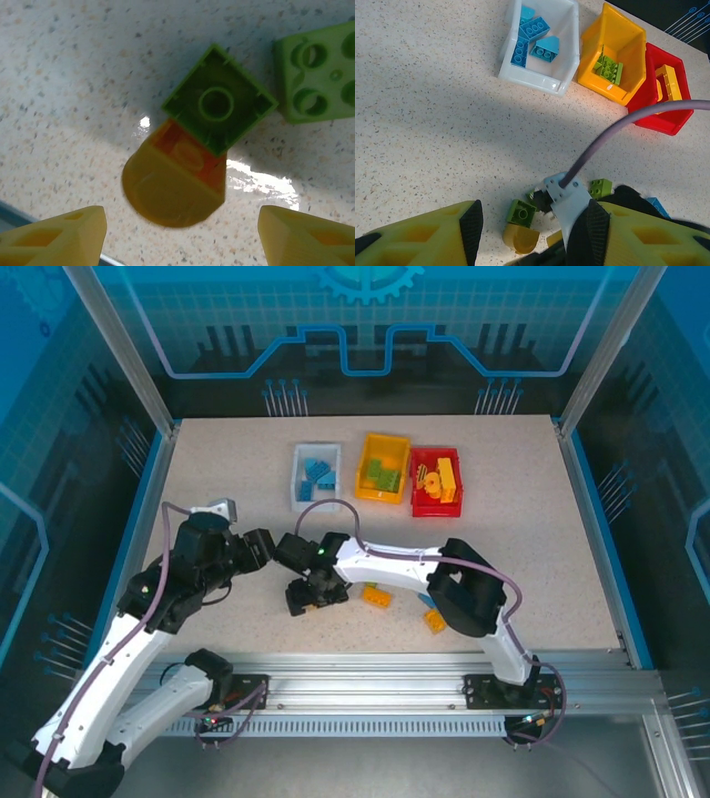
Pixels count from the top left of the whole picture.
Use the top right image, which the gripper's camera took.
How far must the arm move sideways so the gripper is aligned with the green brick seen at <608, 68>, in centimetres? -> right 15.6 cm
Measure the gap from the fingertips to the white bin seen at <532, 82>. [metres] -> 0.291 m
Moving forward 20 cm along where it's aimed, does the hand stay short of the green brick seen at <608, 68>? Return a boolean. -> true
